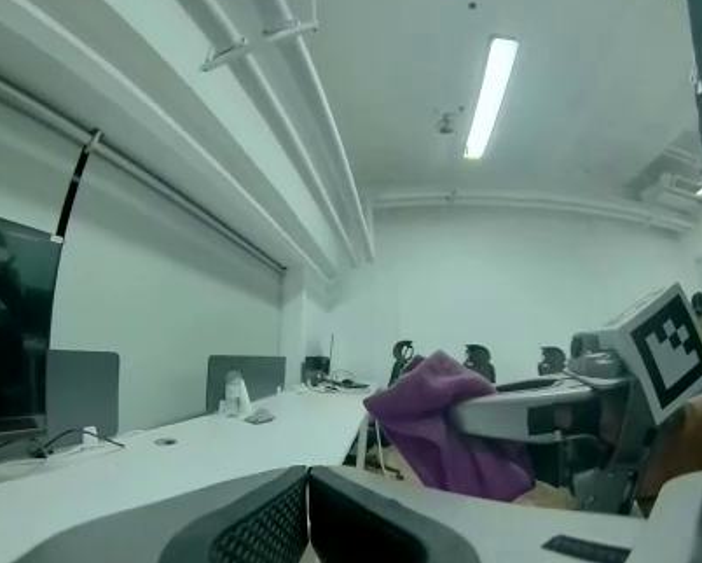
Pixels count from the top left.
Prompt: Which one is closer to the lens, the surface at (426, 252) or the cloth seen at (444, 420), in this image? Return JSON.
Response: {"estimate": "cloth seen at (444, 420)"}

Prompt: What is the Euclidean distance between the surface at (212, 270) and the cloth seen at (444, 420), in m? Return JSON.
Response: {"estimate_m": 1.47}

Prompt: Which of the surface at (289, 399) and the surface at (402, 299) is the camera farther from? Return JSON.
Response: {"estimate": "surface at (402, 299)"}

